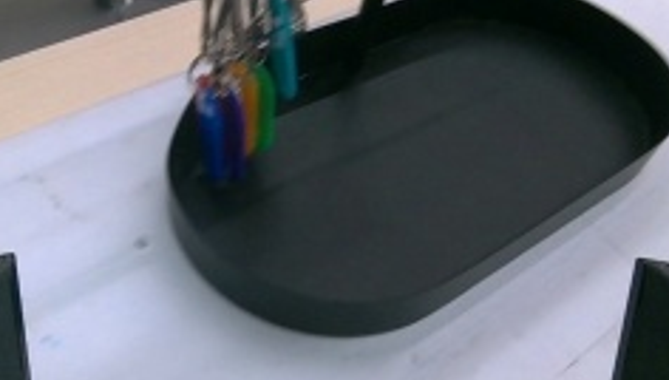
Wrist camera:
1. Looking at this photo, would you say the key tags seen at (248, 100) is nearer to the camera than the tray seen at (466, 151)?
yes
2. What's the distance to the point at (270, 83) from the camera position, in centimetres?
28.4 centimetres
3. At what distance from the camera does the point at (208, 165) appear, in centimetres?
28.8 centimetres
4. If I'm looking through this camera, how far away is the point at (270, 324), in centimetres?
25.2 centimetres
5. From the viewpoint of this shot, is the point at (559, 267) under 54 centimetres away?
yes
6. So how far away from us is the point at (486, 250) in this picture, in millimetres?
299 millimetres
